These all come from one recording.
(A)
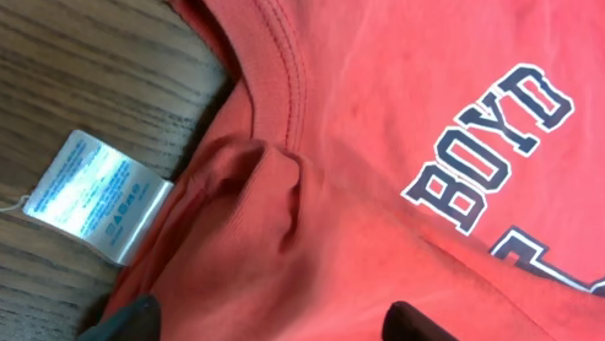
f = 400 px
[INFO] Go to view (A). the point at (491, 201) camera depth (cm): 19
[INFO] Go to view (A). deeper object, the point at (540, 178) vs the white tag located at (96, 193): point at (540, 178)
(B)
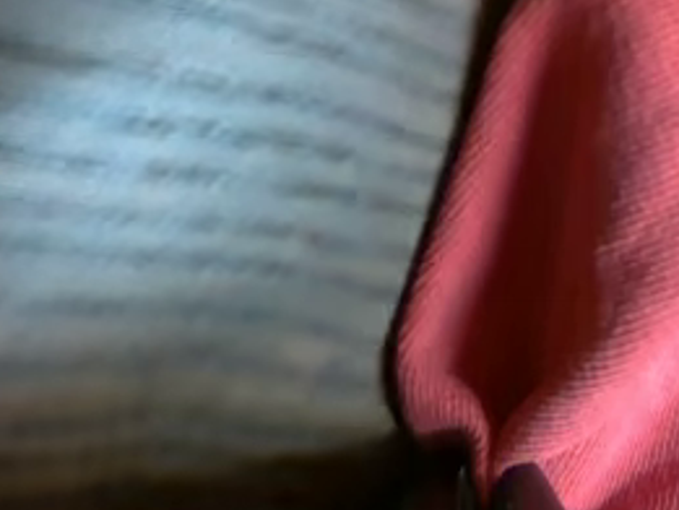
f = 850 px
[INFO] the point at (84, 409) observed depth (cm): 8
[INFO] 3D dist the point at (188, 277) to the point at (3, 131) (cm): 2
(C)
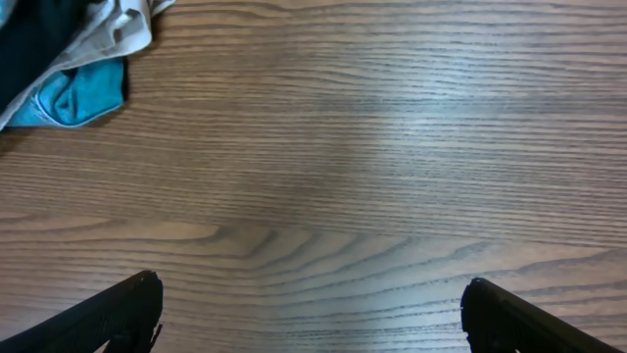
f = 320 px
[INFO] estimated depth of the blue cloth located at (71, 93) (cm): 21
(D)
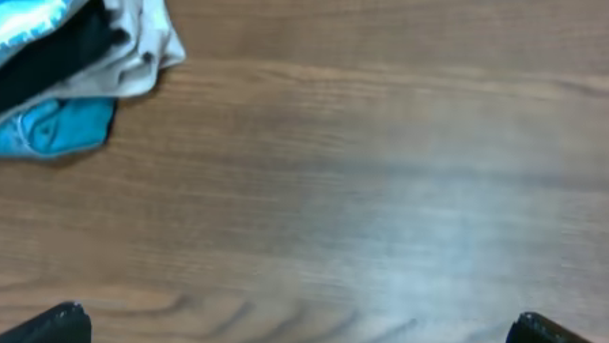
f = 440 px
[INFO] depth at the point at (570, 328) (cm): 24
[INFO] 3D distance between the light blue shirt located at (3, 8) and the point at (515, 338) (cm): 25
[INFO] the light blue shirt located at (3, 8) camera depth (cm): 21
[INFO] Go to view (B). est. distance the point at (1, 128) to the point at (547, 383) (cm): 6
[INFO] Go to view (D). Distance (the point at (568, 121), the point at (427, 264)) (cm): 13
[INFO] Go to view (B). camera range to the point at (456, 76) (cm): 9
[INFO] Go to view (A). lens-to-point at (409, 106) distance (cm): 17
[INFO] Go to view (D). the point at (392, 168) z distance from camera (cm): 28
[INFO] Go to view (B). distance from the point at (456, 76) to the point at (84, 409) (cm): 5
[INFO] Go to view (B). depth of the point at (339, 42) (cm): 8
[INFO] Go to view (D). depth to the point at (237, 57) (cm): 31
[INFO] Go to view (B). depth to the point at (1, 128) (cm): 7
